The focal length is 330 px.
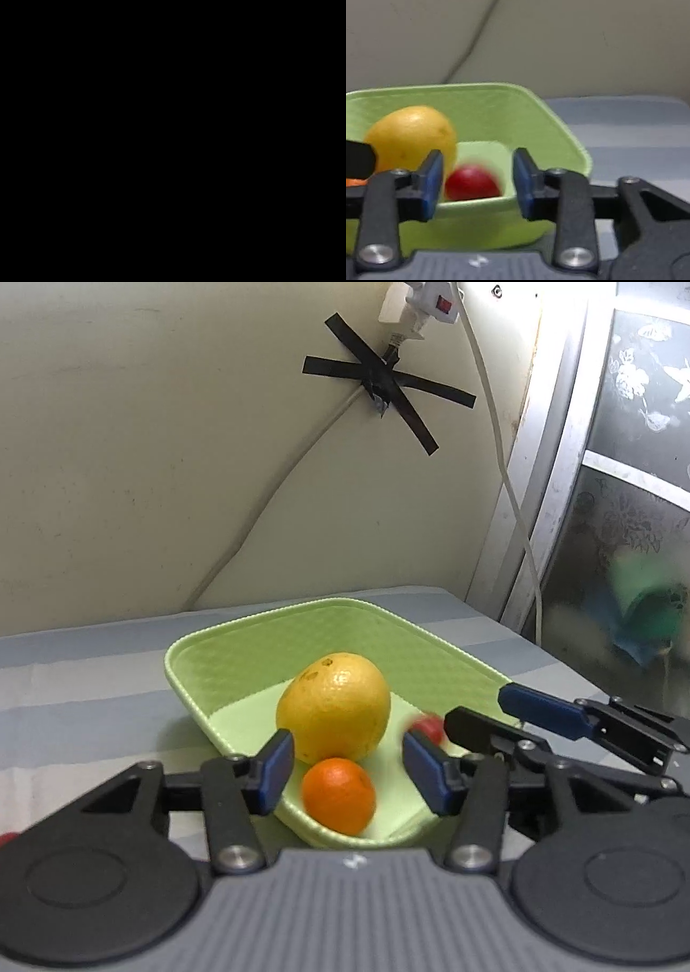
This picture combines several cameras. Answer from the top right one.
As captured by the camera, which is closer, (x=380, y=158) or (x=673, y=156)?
(x=380, y=158)

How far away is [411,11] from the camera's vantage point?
1.267 ft

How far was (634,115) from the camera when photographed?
0.380m

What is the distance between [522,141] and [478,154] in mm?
40

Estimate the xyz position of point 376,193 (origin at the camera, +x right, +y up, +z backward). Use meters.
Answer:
(-0.038, -0.016, -0.086)

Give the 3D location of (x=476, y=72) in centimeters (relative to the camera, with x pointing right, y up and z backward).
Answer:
(-5.3, 8.6, -42.6)

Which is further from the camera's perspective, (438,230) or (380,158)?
(380,158)

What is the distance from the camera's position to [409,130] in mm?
192

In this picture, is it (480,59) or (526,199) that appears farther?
(480,59)

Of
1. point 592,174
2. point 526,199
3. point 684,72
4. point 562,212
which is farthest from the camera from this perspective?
point 684,72

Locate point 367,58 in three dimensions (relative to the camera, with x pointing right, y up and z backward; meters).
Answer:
(-0.203, 0.106, -0.413)

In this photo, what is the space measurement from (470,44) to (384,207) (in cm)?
35.9

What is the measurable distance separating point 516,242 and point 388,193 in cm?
11.5

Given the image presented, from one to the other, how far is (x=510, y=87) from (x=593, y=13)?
17.9 cm

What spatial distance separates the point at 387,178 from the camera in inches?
3.82

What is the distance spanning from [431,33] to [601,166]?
0.267 m

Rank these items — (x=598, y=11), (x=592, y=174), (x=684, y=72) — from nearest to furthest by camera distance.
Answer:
(x=592, y=174) < (x=598, y=11) < (x=684, y=72)

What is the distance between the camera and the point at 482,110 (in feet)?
0.987

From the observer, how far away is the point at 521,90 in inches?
11.25

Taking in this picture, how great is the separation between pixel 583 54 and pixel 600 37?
0.031 metres

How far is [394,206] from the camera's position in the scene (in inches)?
3.18

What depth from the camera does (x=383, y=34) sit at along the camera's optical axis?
399 millimetres

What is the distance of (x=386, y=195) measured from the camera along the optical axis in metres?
0.085
